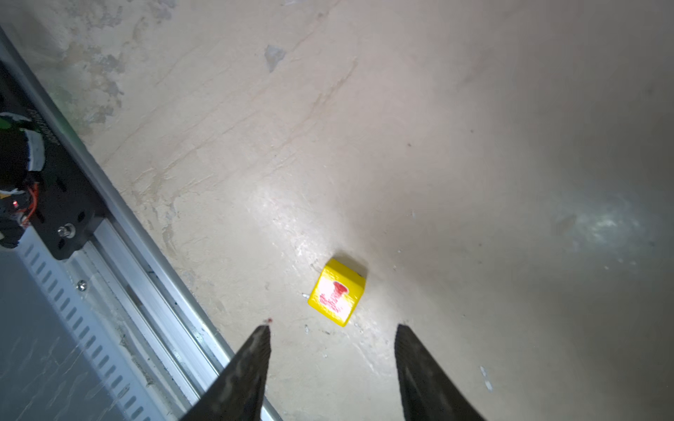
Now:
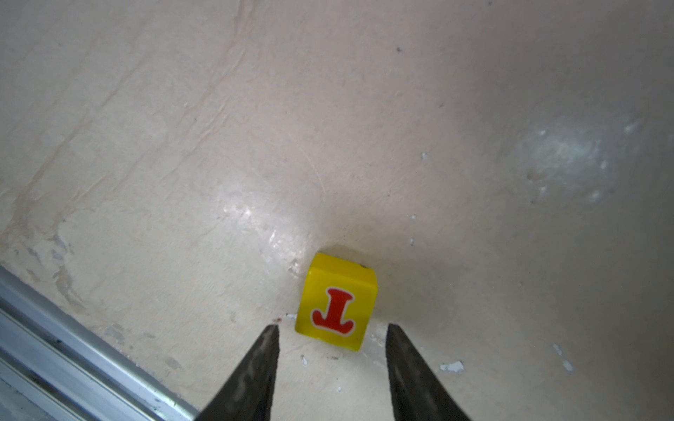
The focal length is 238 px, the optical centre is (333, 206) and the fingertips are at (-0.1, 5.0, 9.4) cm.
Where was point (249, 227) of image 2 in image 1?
[292, 230]
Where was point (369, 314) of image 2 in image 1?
[355, 305]
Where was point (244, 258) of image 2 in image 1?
[284, 249]
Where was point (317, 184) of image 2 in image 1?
[341, 214]
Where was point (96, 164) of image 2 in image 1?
[208, 167]
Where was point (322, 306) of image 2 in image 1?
[326, 292]
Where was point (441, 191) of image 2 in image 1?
[420, 239]
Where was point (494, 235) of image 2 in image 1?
[450, 278]
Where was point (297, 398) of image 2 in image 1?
[295, 354]
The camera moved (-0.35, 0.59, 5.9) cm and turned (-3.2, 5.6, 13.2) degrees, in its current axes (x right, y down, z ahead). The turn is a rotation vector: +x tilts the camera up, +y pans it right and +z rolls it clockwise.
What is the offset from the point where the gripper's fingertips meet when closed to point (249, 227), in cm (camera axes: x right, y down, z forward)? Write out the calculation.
Same point in image 1: (292, 230)
Lens distortion: small
With the camera's turn undone = (292, 230) rotated by (3.2, -5.6, -13.2) degrees = (273, 229)
Parallax in x = 273 − 249 = 24 px
Pixels from centre = 273 − 333 = -60 px
Depth = (focal length × move right − pixels from centre × move ahead) / parallax = (238 × (-0.35) − (-60) × 5.9) / 24 = (-83.3 − (-354)) / 24 = 270.7 / 24 = 11.3 cm
Right of the camera = (x − centre x) × depth / focal length = (249 − 333) × 11.3 / 238 = -4.0 cm
Down from the camera = (y − centre y) × depth / focal length = (227 − 206) × 11.3 / 238 = 1.0 cm
From the fingertips = (right, down, depth) − fingertips = (-4.0, 1.0, 11.3) − (-0.1, 5.0, 9.4) = (-3.9, -4.0, 1.9) cm
If I closed now, would that point be between the fingertips? no
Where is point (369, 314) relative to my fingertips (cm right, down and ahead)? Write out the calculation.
Same point in image 1: (355, 305)
Lens distortion: small
With the camera's turn undone = (355, 305) rotated by (3.2, -5.6, -13.2) degrees = (352, 284)
Parallax in y = 284 − 314 = -30 px
Pixels from centre = 284 − 206 = 78 px
Depth = (focal length × move down − pixels from centre × move ahead) / parallax = (238 × 0.59 − 78 × 5.9) / (-30) = (140.42 − 460.2) / (-30) = -319.78 / (-30) = 10.7 cm
Right of the camera ≈ 1.6 cm
Down from the camera ≈ 4.5 cm
From the fingertips = (right, down, depth) − fingertips = (1.6, 4.5, 10.7) − (-0.1, 5.0, 9.4) = (1.7, -0.5, 1.3) cm
If I closed now, would that point be between the fingertips? maybe
